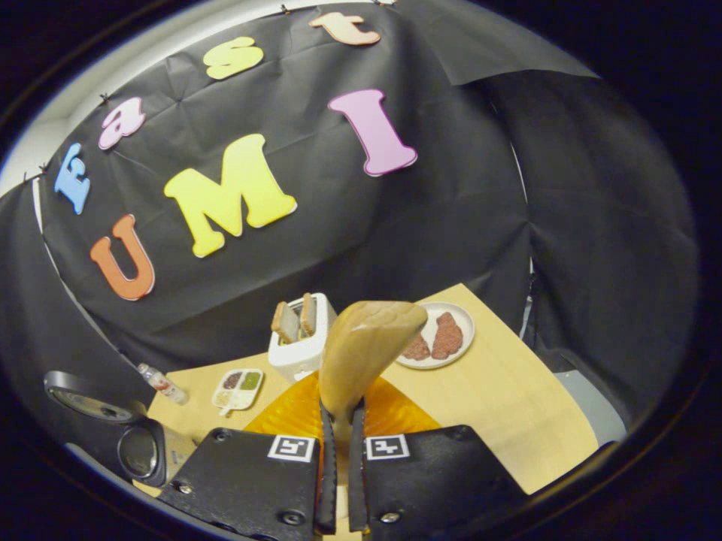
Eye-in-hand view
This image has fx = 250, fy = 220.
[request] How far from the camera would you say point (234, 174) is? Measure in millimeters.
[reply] 590 mm
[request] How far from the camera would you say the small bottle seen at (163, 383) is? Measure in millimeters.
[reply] 453 mm
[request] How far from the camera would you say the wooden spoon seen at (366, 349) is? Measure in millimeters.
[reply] 81 mm
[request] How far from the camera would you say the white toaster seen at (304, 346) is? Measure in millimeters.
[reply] 406 mm
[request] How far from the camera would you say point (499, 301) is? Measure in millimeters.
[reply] 882 mm
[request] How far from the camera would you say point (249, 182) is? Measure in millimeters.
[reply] 608 mm
